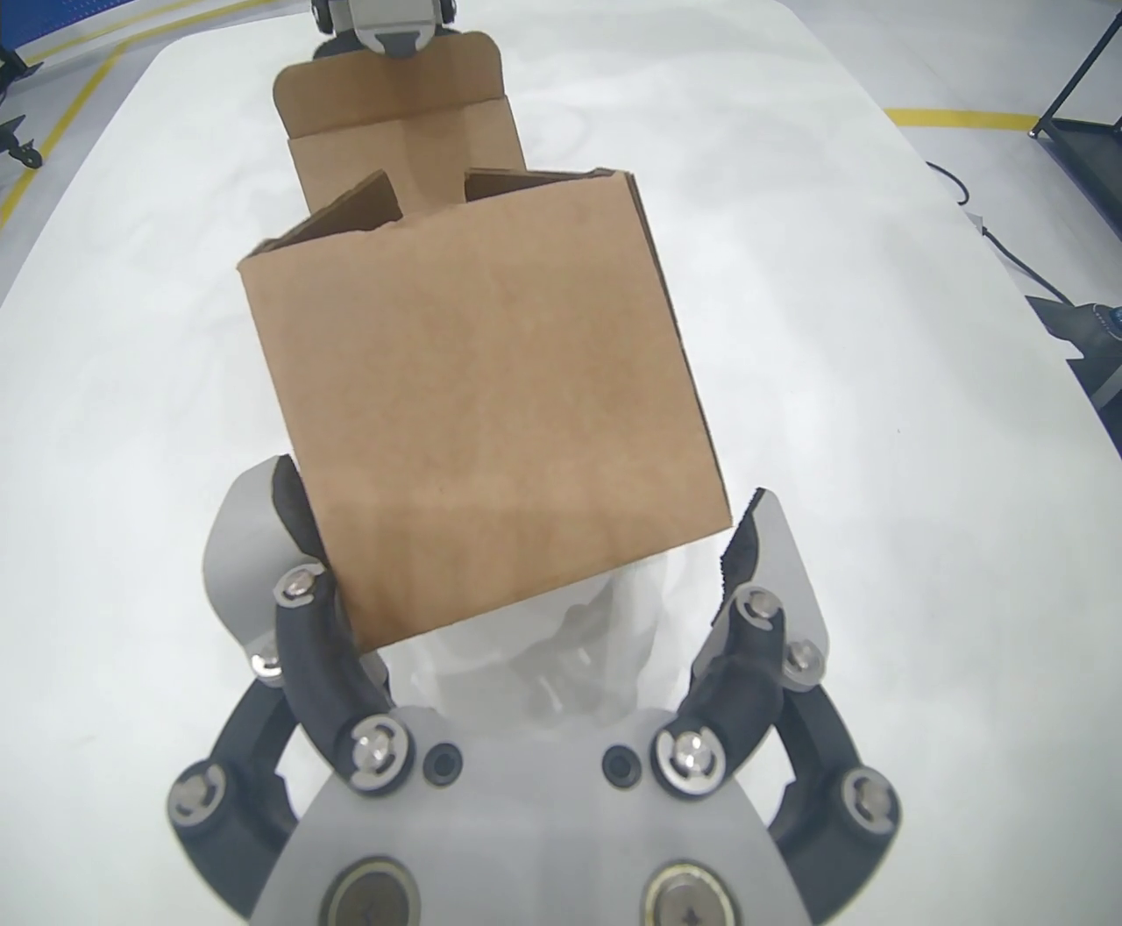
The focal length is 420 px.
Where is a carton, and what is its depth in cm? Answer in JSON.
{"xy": [477, 361], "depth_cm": 8.8}
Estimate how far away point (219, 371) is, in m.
0.195
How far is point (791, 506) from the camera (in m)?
0.165
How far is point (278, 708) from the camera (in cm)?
7.7
